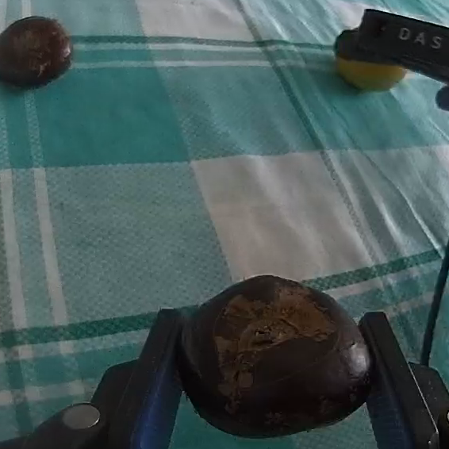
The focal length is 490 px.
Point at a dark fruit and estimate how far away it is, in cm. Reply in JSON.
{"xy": [273, 358], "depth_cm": 9.3}
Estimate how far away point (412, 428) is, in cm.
7.4
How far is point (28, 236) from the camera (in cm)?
18.8
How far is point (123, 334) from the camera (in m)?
0.18
